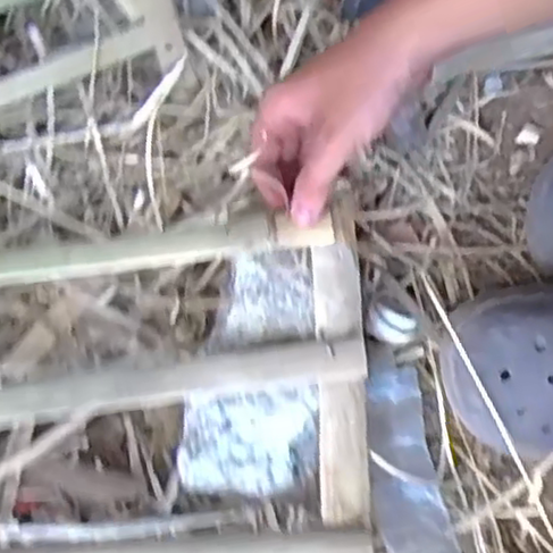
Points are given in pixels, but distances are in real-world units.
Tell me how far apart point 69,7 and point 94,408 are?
0.260 meters

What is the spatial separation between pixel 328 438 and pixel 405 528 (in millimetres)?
102

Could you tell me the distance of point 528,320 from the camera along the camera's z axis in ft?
1.506

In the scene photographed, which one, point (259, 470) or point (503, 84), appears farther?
point (503, 84)

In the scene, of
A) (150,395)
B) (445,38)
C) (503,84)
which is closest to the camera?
(445,38)

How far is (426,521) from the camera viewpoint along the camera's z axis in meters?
0.476

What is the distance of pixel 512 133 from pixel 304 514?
1.022 feet

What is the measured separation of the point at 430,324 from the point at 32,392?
10.12 inches

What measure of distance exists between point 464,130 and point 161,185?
0.223 meters

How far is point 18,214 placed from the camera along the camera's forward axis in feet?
1.645

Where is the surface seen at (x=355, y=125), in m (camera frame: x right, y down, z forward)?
(0.043, -0.081, 0.426)

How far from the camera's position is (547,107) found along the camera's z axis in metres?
0.585

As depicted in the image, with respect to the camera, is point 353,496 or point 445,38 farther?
point 353,496

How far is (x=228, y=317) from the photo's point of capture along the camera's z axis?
1.602ft

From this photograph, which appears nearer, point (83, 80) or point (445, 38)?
point (445, 38)

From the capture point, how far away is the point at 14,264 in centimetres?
46.2

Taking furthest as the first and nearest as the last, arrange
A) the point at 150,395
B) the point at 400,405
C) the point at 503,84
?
1. the point at 503,84
2. the point at 400,405
3. the point at 150,395

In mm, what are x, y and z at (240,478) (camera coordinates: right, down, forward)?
(-21, 118, 457)

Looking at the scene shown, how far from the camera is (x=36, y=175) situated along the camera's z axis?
519 mm

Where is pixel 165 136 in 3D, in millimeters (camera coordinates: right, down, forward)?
(-76, -95, 542)

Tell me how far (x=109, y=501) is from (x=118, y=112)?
25.0 cm

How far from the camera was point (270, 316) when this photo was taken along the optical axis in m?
0.476

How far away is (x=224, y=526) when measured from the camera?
0.496 m
